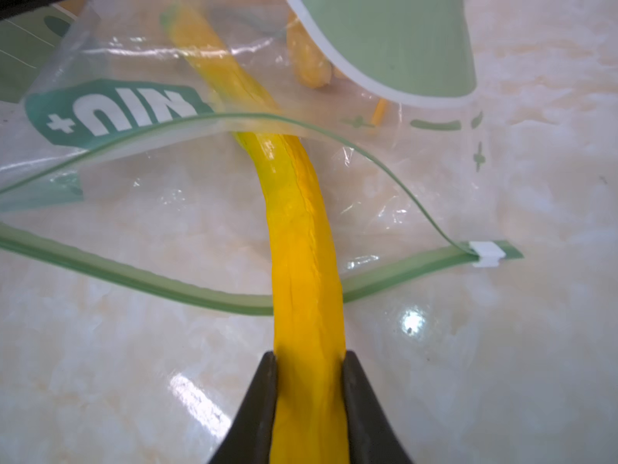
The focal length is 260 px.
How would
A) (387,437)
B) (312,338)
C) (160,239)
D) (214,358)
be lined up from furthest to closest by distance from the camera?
(160,239), (214,358), (312,338), (387,437)

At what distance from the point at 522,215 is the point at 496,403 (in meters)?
0.094

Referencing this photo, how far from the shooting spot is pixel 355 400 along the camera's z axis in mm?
72

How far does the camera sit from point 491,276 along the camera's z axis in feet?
0.459

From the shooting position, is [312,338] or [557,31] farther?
[557,31]

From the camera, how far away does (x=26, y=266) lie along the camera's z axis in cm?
21.7

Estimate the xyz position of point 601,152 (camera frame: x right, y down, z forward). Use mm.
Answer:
(173, -43, 146)

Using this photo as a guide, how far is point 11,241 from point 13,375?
107 mm

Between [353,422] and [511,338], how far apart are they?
0.110m

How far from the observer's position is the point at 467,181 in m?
0.158

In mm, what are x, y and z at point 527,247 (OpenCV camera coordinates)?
(121, 8, 140)

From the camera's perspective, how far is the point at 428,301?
0.143m

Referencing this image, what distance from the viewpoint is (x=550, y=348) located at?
12.5 cm

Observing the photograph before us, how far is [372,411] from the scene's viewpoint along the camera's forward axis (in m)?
0.068

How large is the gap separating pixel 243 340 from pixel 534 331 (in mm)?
156

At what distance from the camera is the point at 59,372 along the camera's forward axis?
0.595 ft

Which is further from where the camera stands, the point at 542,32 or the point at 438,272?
the point at 542,32
